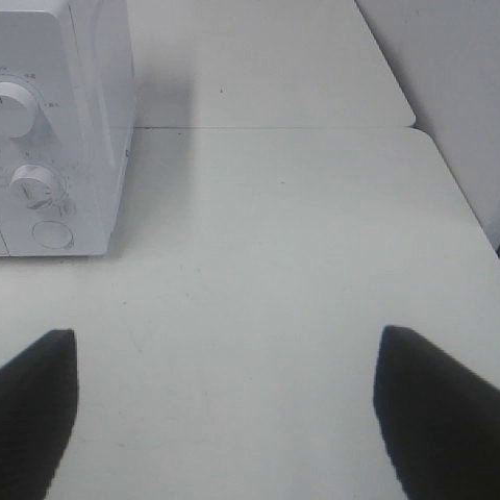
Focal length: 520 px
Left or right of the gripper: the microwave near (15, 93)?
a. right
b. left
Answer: b
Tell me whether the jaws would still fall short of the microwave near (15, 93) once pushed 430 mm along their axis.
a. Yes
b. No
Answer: b
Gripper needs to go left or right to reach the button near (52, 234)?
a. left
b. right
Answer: a
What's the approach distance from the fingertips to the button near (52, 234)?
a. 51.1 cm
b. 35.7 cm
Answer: b
